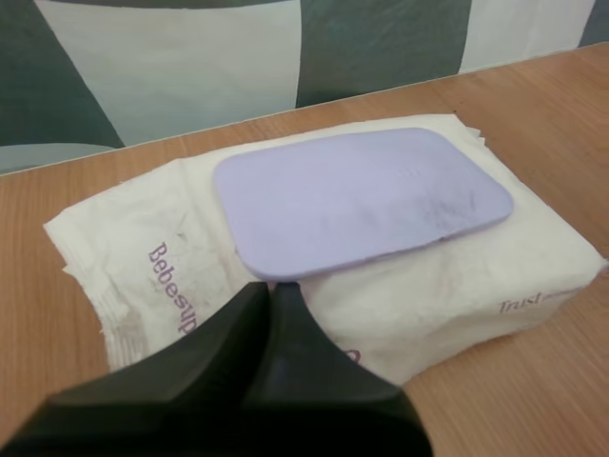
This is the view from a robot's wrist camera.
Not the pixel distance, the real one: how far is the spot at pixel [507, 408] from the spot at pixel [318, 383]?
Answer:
15.5 centimetres
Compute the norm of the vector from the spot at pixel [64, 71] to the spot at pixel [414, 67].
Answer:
25.3 centimetres
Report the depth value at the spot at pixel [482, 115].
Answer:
29.8 centimetres
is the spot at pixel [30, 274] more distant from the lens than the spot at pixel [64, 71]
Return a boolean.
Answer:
false
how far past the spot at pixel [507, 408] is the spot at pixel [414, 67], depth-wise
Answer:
13.6 centimetres
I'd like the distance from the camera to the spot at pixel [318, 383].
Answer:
6.0 centimetres
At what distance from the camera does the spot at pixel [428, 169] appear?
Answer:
16.1 centimetres
